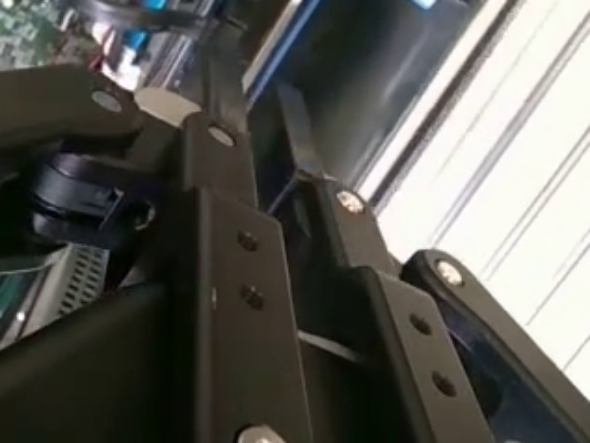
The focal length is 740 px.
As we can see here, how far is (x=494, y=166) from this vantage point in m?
0.411

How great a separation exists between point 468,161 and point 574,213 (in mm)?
69

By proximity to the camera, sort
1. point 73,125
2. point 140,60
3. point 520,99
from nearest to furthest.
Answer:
point 73,125
point 140,60
point 520,99

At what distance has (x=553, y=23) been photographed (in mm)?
379

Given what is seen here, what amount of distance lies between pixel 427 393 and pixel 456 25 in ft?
0.530

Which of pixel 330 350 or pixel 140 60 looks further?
pixel 140 60

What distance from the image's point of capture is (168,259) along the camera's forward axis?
9.5 centimetres

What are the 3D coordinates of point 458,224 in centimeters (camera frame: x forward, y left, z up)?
(42.5, -9.0, 0.0)

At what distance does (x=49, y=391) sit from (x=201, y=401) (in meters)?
0.015

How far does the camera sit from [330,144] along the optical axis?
0.281 meters

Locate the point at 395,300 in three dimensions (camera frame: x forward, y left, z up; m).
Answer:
(0.100, -0.013, -0.010)

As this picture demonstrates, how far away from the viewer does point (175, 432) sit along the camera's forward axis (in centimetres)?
7.0

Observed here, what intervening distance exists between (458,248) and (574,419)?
13.22 inches

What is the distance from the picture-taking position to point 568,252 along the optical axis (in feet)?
1.435

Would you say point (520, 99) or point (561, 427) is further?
point (520, 99)

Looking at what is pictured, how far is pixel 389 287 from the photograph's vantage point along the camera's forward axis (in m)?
0.102

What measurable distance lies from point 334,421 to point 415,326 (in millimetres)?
19

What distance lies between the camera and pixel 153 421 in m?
0.074

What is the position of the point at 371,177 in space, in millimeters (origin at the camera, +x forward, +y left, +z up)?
(230, -23, 14)

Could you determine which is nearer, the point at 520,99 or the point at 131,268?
the point at 131,268

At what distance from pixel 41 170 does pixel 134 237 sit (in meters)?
0.019

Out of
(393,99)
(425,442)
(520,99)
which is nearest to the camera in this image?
(425,442)

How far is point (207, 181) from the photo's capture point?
0.107 meters
